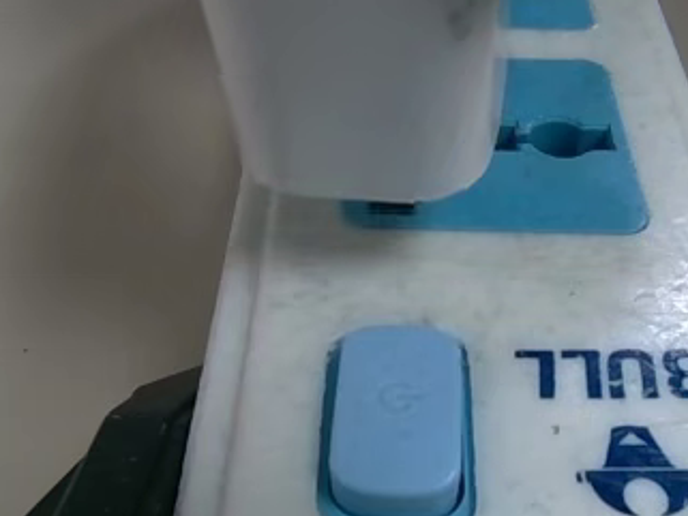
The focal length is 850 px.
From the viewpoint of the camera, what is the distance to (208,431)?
0.249 feet

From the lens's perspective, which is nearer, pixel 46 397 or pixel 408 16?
pixel 408 16

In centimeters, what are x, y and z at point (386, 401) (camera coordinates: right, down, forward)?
(0.4, 1.3, 7.4)

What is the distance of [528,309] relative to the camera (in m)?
0.085

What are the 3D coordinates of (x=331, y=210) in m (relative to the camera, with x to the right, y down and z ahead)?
(-0.001, -0.005, 0.097)

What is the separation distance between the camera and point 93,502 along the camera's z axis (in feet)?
0.229

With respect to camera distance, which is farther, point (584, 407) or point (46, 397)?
point (46, 397)

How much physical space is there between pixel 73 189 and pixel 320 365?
3.11 inches

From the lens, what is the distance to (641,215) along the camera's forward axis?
0.312 feet

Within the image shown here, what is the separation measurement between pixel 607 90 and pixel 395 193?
0.042m

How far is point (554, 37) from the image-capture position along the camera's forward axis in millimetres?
123

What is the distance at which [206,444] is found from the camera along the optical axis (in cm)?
7.5

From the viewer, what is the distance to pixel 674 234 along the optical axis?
0.093 metres

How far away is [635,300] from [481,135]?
23mm

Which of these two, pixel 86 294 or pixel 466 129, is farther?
pixel 86 294

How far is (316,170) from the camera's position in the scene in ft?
0.274

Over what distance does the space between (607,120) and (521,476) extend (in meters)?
0.054

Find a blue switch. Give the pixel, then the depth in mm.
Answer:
[397, 427], 72 mm
